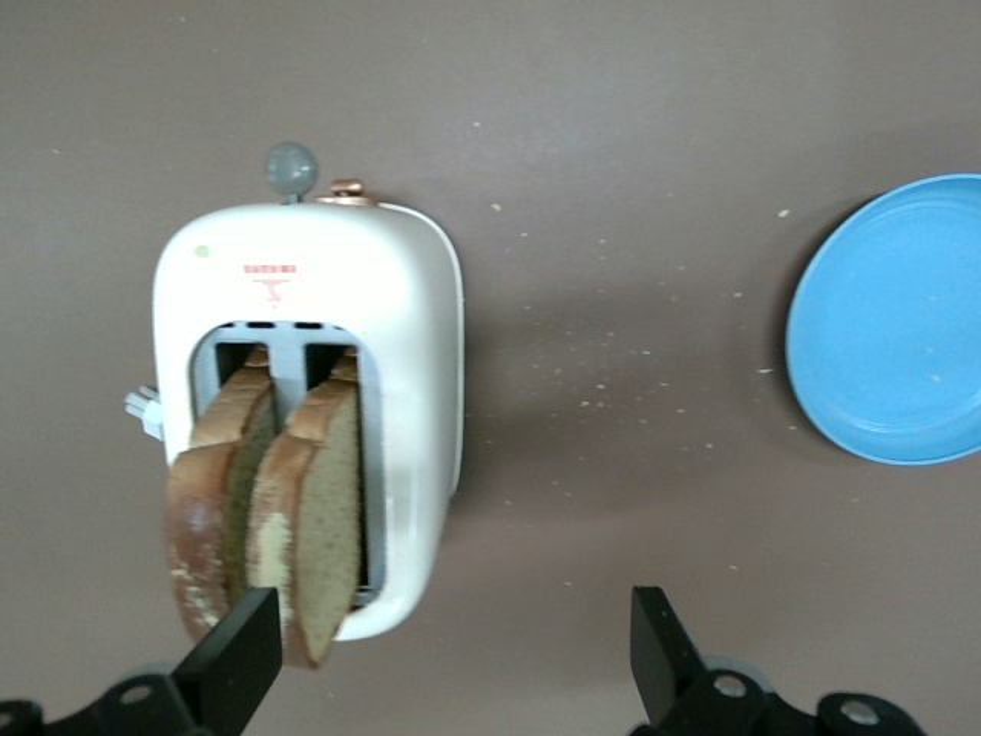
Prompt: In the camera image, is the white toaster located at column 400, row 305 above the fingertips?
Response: Yes.

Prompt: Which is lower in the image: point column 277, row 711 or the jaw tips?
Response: Point column 277, row 711.

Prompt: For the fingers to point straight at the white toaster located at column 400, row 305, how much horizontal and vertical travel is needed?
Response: 3.3 cm left and 8.4 cm up.

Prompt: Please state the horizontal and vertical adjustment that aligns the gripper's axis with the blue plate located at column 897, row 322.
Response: 29.3 cm right and 7.6 cm up.

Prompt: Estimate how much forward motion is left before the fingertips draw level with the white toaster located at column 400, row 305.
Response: Around 11.2 cm.

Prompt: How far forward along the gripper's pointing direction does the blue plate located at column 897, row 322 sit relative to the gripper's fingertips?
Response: Around 25.9 cm.

